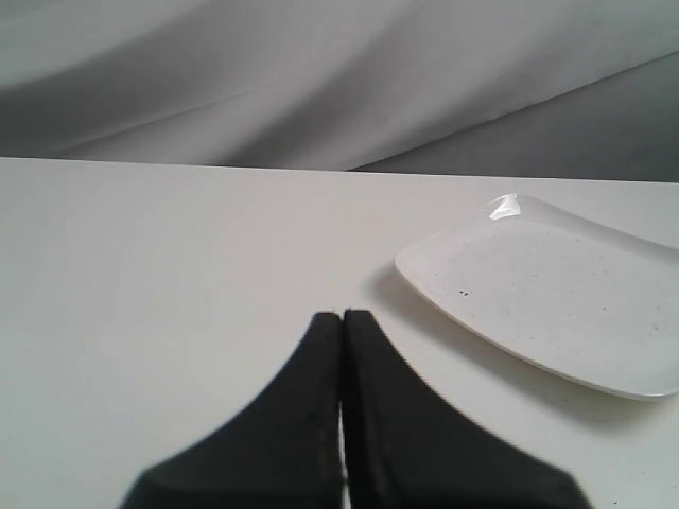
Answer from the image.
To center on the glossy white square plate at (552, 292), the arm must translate right.
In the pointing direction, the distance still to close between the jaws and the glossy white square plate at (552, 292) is 11 in.
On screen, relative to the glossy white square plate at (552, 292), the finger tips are lower.
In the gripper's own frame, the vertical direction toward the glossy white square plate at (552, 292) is down.
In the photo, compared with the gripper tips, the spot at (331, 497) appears lower.
